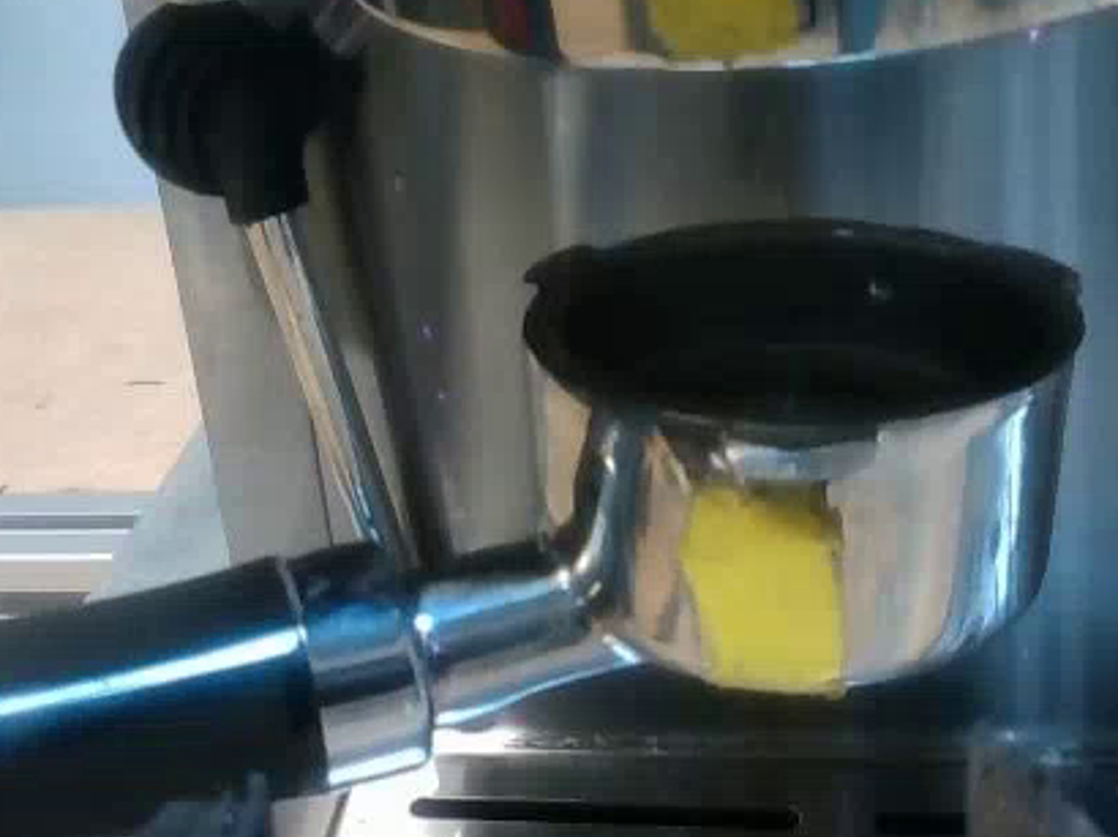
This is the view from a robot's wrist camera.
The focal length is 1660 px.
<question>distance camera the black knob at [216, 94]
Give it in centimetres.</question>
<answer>approximately 22.9 cm</answer>
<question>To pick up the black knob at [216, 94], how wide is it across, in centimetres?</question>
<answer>approximately 2.7 cm</answer>
